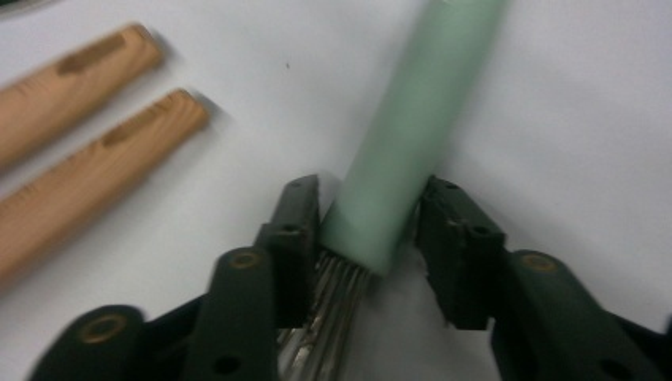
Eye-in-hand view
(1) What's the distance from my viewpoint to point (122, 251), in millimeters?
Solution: Roughly 114mm from the viewpoint.
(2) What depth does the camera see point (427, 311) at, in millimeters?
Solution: Somewhere near 108mm.
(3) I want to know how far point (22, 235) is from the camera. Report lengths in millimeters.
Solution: It's roughly 96mm from the lens.
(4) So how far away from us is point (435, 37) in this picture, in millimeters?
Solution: It's 109mm away.
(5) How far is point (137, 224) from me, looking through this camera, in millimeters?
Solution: Depth: 116mm.
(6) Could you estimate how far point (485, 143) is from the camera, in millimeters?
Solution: It's 115mm away.
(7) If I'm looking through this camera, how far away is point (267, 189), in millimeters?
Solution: Approximately 116mm.
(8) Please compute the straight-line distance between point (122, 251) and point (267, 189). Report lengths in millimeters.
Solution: Just about 52mm.
